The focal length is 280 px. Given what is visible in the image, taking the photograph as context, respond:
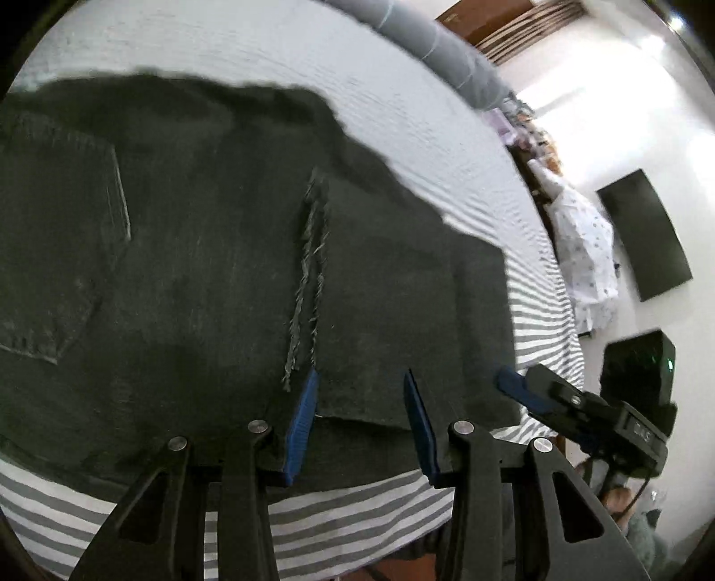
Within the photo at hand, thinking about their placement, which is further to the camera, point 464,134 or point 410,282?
point 464,134

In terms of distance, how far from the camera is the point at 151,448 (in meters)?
0.08

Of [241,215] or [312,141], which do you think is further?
[312,141]

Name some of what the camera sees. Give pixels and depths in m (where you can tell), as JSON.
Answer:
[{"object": "grey bolster", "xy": [438, 40]}, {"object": "frayed hem", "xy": [309, 277], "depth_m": 0.149}, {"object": "grey-and-white striped bedsheet", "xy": [425, 125], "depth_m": 0.359}]

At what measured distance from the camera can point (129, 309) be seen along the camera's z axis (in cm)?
8.7

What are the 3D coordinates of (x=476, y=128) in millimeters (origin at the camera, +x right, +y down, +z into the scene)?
(370, -544, 679)

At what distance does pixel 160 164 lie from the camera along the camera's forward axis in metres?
0.10

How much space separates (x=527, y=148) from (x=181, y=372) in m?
2.48

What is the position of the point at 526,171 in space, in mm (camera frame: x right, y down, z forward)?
(1302, -1008, 1669)

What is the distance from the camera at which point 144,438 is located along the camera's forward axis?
0.254 feet

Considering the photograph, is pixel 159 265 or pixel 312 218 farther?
pixel 312 218

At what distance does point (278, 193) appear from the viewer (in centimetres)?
15.1

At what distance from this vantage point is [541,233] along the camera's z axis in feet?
2.39

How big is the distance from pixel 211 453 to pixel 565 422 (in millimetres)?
262

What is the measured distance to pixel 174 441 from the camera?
0.204 ft

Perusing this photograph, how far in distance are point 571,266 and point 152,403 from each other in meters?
1.95

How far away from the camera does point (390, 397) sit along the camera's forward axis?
15.9cm

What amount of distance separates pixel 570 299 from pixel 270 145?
1804 mm
